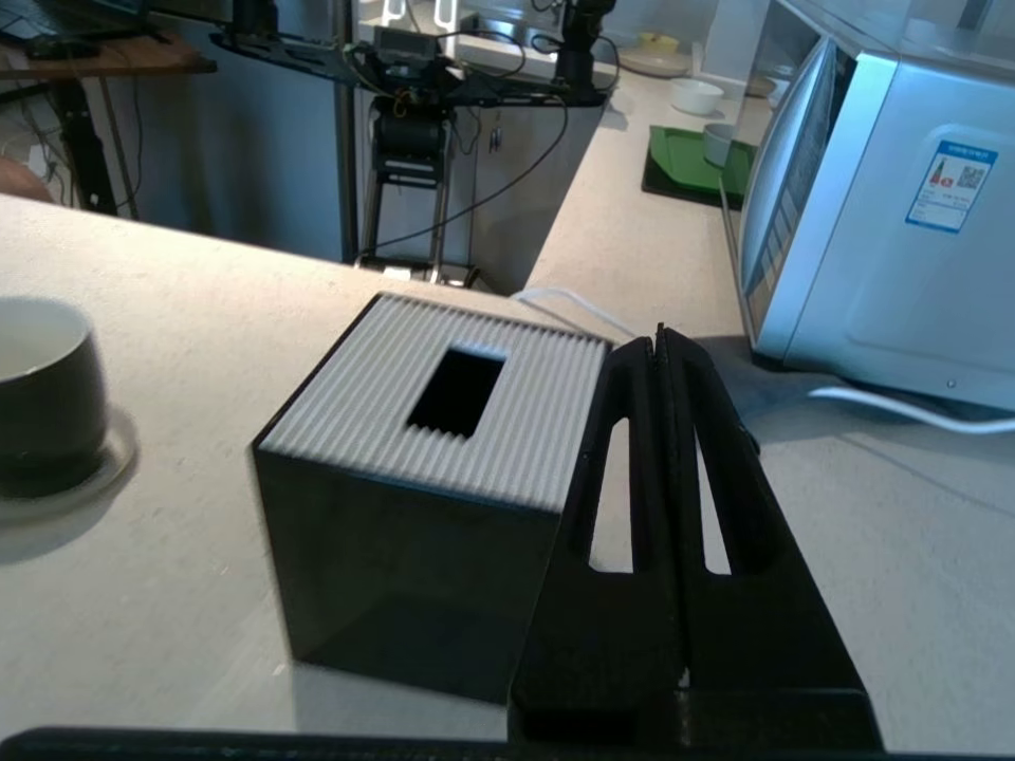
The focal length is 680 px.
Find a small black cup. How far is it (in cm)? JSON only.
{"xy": [11, 391], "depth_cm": 34.4}
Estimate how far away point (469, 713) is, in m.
0.326
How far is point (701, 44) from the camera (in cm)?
160.5
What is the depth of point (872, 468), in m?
0.531
